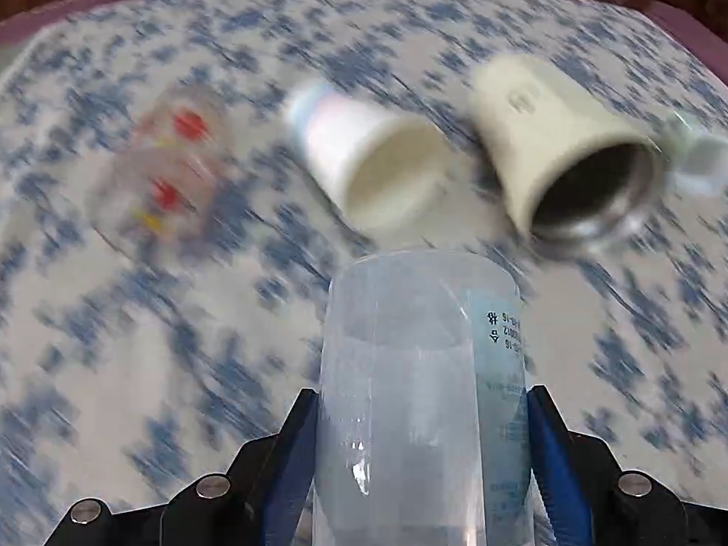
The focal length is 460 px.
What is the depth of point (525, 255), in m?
0.262
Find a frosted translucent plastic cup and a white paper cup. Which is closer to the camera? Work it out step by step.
Frosted translucent plastic cup: at (423, 510), depth ~ 8.2 cm
White paper cup: at (378, 162), depth ~ 22.3 cm
Compare the depths: 8.2 < 22.3
Closer to the camera: frosted translucent plastic cup
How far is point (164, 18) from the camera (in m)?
0.405
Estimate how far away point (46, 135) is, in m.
0.271
